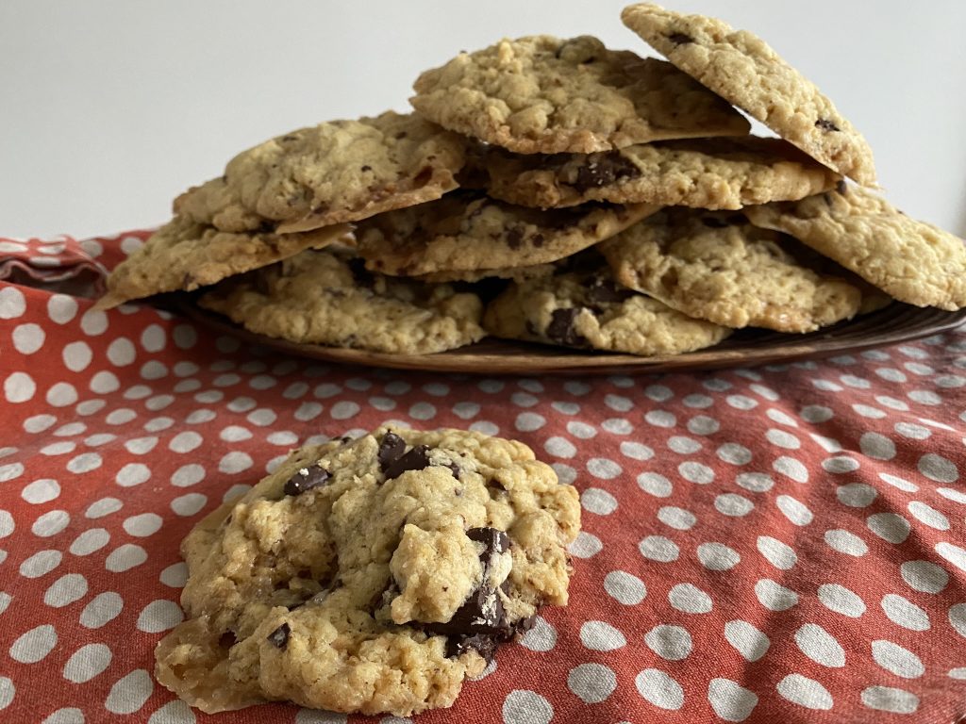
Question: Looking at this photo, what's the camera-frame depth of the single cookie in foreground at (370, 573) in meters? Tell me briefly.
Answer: 0.236 m or so.

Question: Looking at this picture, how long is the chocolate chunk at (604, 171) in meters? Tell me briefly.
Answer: close to 0.016 m

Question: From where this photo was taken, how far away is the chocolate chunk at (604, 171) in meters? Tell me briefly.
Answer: Around 0.297 m.

